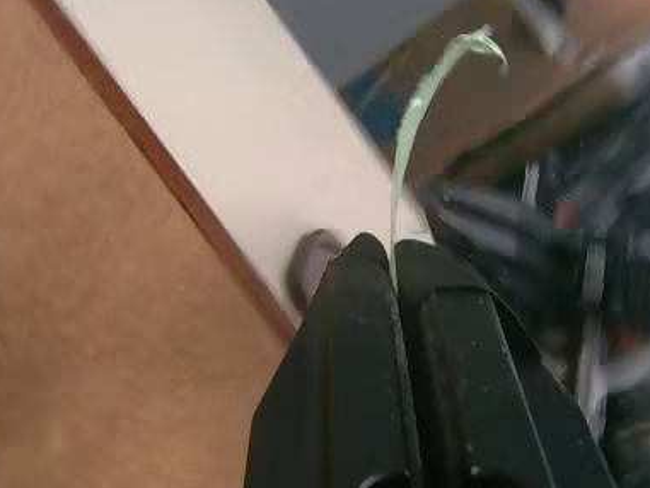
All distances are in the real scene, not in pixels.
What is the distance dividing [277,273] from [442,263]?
1.064 ft

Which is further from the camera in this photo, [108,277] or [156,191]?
[156,191]

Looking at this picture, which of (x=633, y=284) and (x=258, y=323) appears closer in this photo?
(x=633, y=284)

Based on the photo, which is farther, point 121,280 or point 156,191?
point 156,191

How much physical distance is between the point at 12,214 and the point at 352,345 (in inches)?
8.69

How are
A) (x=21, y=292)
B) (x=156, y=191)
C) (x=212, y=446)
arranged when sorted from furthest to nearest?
(x=156, y=191) > (x=212, y=446) > (x=21, y=292)

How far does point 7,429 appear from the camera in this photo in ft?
0.679

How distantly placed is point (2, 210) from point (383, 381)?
0.224 meters

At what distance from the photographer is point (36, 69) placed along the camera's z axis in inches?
11.92

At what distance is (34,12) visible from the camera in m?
0.323

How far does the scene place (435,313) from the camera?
0.230 ft

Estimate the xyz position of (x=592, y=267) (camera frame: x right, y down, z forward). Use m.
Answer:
(0.099, 0.008, 0.247)

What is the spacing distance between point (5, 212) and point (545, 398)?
0.232m

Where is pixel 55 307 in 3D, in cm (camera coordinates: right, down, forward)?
(-9.7, 2.3, 24.4)

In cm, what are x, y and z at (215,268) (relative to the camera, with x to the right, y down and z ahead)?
(-5.3, 1.2, 33.1)

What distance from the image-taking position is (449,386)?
6.2 centimetres

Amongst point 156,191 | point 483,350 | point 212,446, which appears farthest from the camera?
point 156,191

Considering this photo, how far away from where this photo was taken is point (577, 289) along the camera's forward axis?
244 mm

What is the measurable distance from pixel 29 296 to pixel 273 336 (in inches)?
5.15

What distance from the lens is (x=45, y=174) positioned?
0.899 ft

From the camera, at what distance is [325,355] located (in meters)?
0.066

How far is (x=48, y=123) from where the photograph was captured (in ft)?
0.952
